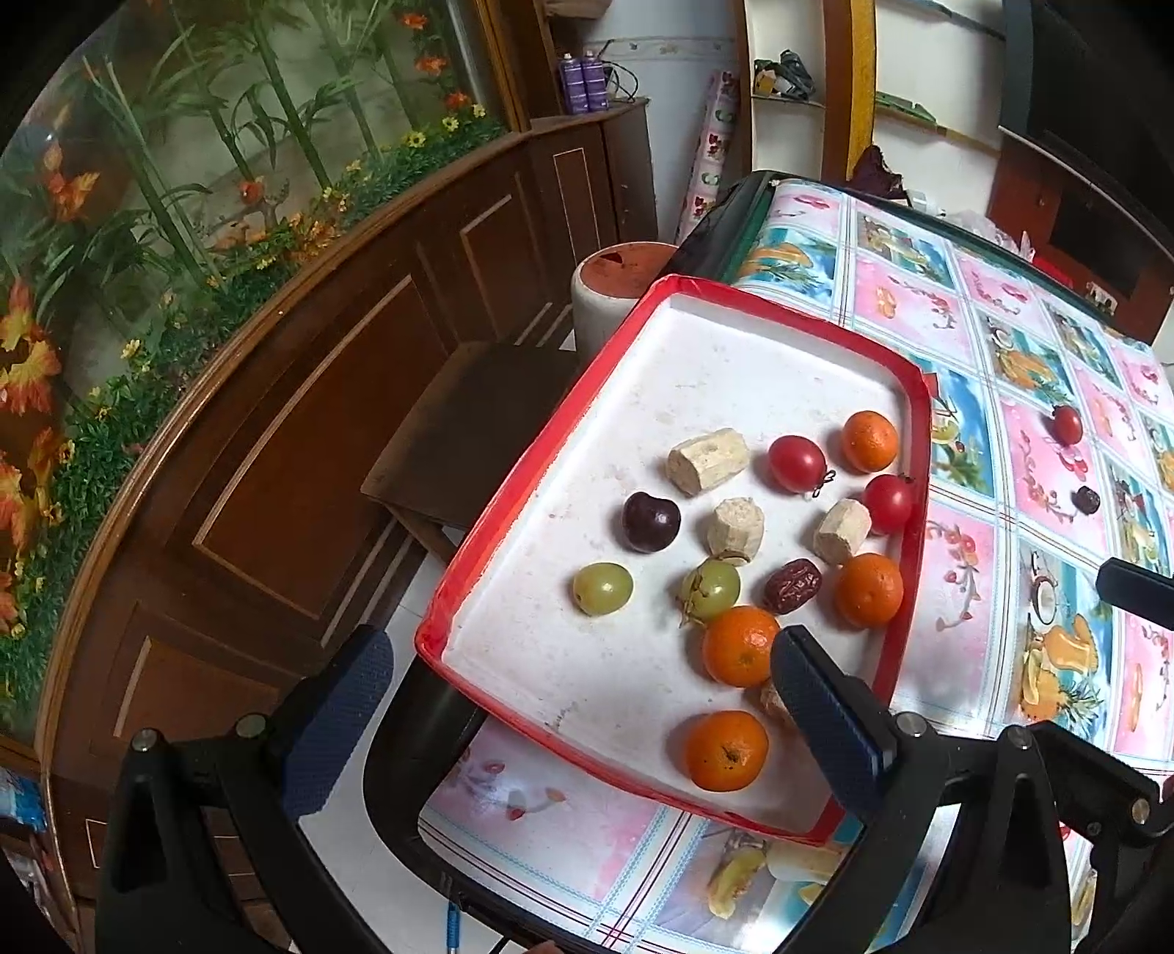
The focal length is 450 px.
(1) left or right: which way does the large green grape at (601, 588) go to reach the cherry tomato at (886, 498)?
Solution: Right.
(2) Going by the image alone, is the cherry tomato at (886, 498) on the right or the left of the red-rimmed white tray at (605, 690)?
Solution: Right.
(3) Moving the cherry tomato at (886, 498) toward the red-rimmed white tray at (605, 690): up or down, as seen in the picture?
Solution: Down.
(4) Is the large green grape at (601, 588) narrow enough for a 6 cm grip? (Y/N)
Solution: Y.
